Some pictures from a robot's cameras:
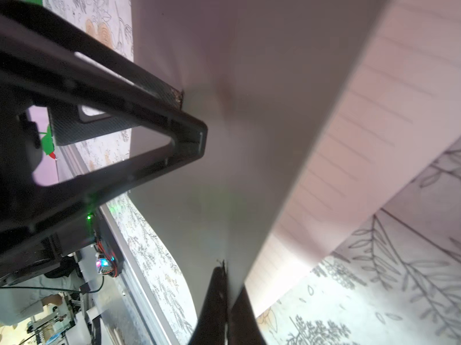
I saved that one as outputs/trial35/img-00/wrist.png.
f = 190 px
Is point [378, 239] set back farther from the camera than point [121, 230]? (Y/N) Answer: N
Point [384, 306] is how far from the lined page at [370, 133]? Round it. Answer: about 0.07 m
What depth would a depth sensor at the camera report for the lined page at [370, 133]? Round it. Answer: about 0.07 m
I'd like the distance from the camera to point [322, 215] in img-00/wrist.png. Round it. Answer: about 0.09 m
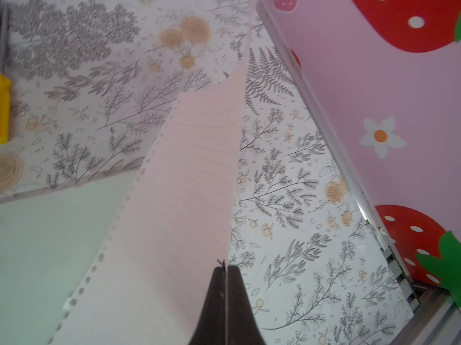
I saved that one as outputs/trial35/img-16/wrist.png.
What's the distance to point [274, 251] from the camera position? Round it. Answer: about 0.27 m
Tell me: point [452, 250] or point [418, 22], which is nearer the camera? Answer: point [418, 22]
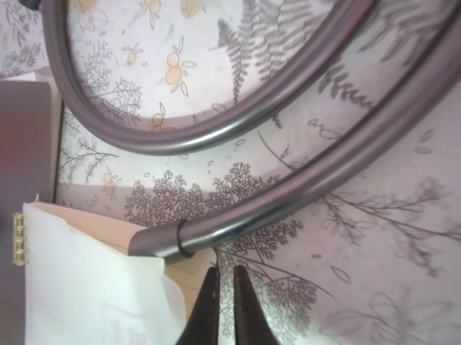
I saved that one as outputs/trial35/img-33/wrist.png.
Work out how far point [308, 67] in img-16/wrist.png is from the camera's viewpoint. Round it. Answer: about 0.29 m
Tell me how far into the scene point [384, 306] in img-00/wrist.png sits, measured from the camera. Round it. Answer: about 0.08 m
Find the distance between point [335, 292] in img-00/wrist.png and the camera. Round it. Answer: about 0.10 m
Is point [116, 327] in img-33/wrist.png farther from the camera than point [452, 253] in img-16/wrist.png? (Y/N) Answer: N
